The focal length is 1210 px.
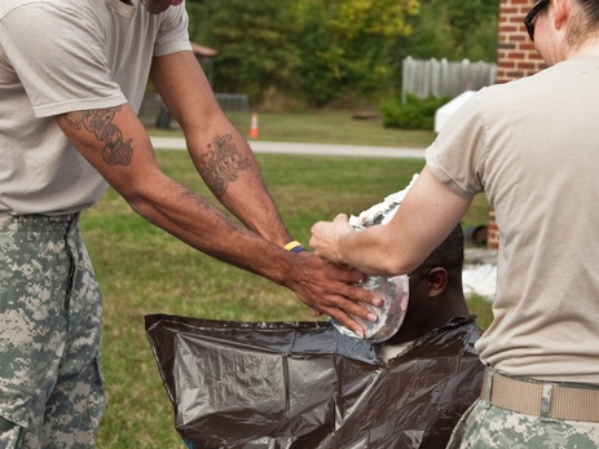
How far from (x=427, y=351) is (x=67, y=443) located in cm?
109

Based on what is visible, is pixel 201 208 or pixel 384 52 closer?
pixel 201 208

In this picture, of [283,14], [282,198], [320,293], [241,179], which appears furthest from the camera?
[283,14]

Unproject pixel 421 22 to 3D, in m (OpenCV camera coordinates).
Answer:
(5.02, -8.33, 49.70)

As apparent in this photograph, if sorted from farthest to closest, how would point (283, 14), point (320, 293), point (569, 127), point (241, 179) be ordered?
1. point (283, 14)
2. point (241, 179)
3. point (320, 293)
4. point (569, 127)

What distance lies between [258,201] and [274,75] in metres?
40.1

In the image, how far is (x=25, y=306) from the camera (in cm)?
314

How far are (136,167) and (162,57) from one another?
58 cm

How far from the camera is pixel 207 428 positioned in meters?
3.00

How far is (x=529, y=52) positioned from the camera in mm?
9895

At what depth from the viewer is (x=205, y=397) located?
10.0ft

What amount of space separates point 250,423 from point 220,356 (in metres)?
0.20

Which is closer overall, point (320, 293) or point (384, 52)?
point (320, 293)

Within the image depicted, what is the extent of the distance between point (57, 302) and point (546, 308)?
146cm

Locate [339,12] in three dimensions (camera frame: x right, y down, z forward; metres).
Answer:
(1.52, -8.00, 45.71)

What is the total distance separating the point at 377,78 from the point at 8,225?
42.0m

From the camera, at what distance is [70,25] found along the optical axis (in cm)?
295

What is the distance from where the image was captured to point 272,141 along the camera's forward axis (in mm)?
27197

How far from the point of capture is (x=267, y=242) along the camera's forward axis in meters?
3.17

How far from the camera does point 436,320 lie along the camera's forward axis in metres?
3.18

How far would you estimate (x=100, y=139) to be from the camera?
2990 millimetres

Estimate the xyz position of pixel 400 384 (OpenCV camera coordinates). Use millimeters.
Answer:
(247, 392, 2945)

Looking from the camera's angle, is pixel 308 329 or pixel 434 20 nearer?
pixel 308 329
